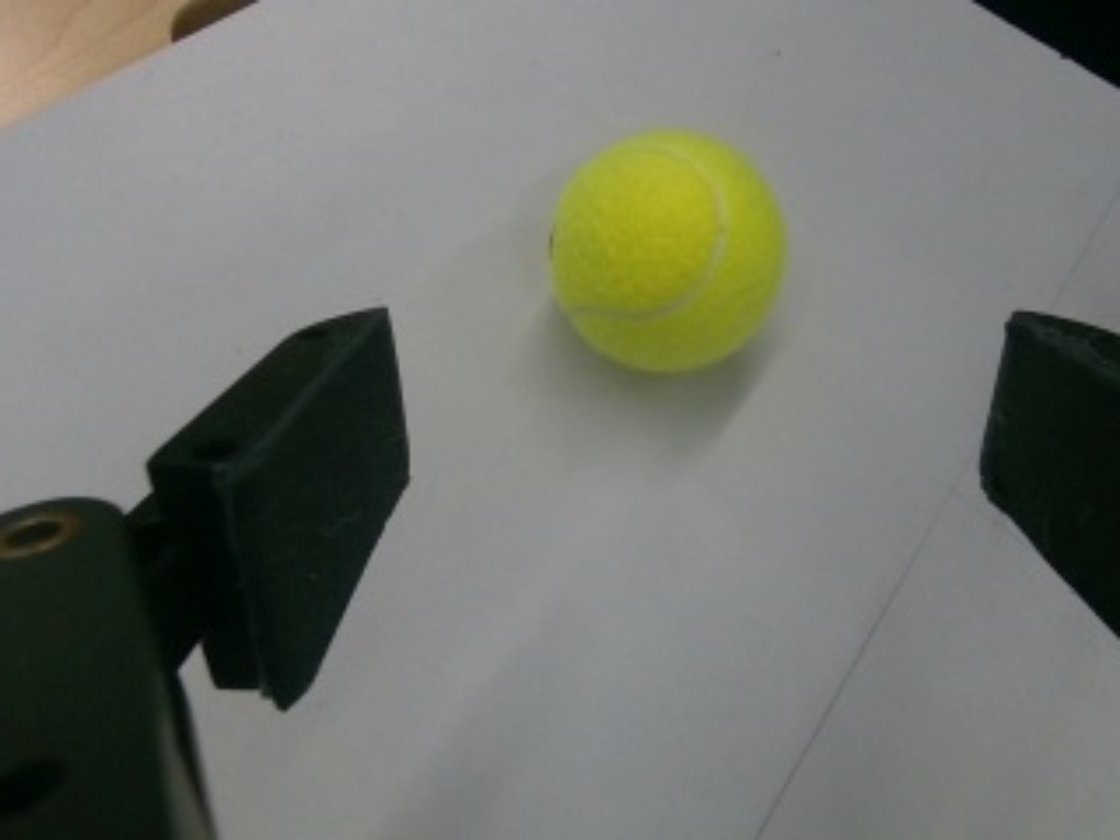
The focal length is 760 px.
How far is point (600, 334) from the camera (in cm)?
20.5
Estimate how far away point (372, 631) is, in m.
0.19
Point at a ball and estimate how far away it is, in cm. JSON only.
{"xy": [666, 250], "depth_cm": 18.6}
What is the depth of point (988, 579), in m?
0.23
